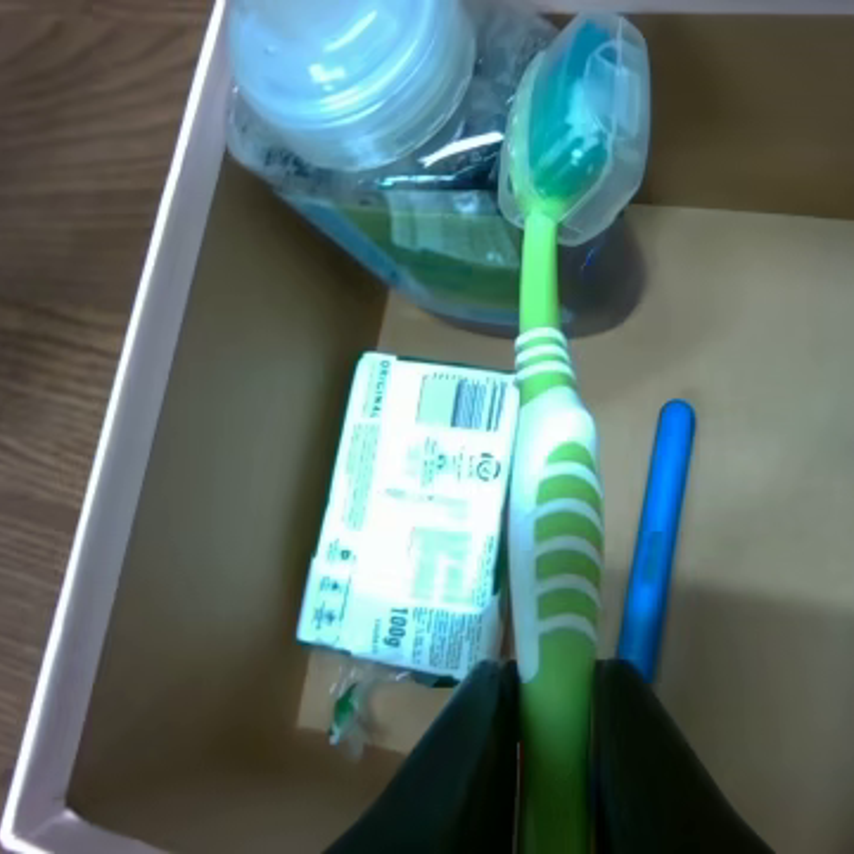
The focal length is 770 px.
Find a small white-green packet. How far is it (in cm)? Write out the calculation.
Location: (402, 584)
Edges: (393, 666), (440, 363)
Size in the image = √((440 − 393)² + (666 − 363)²) = 307 px
Actual size ≈ 8.5 cm
Depth = focal length × actual size ÷ size in the image = 770 × 8.5 ÷ 307 = 21.3 cm
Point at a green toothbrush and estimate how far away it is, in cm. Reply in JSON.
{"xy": [577, 129], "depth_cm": 13.2}
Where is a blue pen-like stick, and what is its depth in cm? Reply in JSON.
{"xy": [639, 639], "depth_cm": 21.5}
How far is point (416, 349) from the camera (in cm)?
25.4
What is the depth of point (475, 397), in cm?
21.7
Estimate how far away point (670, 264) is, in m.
0.24
